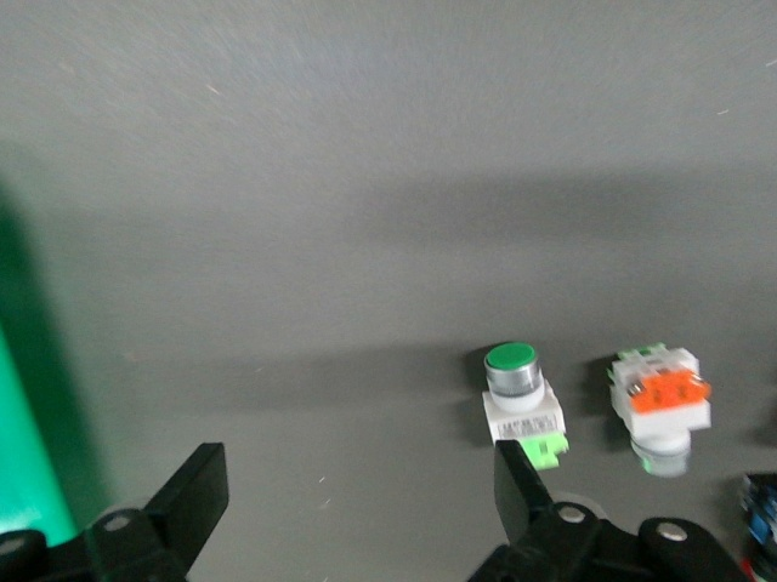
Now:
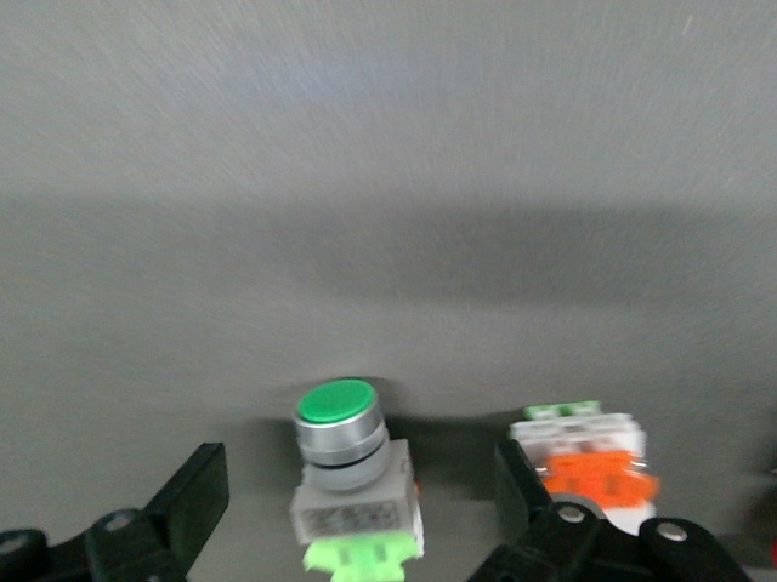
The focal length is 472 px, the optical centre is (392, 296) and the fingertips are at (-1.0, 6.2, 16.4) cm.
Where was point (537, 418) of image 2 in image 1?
[627, 358]
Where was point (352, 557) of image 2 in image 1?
[527, 451]
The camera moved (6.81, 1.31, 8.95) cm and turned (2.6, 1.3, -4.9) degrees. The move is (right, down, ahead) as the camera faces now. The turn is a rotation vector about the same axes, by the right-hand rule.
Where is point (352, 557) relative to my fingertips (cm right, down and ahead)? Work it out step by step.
Match in image 1: (527, 451)
Lens distortion: small
Corrected for the turn = (527, 451) rotated by (-2.6, -1.3, 4.9) degrees = (503, 485)
Shift in x = 503 - 352 = 151 px
Pixels from centre = 503 - 392 = 111 px
Depth = (focal length × move right - pixels from centre × move ahead) / shift = (472 × 6.81 - 111 × 8.95) / 151 = (3214.32 - 993.45) / 151 = 2220.87 / 151 = 14.7 cm
Right of the camera = (x - centre x) × depth / focal length = (352 - 392) × 14.7 / 472 = -1.2 cm
Down from the camera = (y - centre y) × depth / focal length = (557 - 296) × 14.7 / 472 = 8.1 cm
Offset = (right, down, depth) - fingertips = (-1.2, 8.1, 14.7) - (-1.0, 6.2, 16.4) = (-0.2, 1.9, -1.7) cm
Between the fingers? no
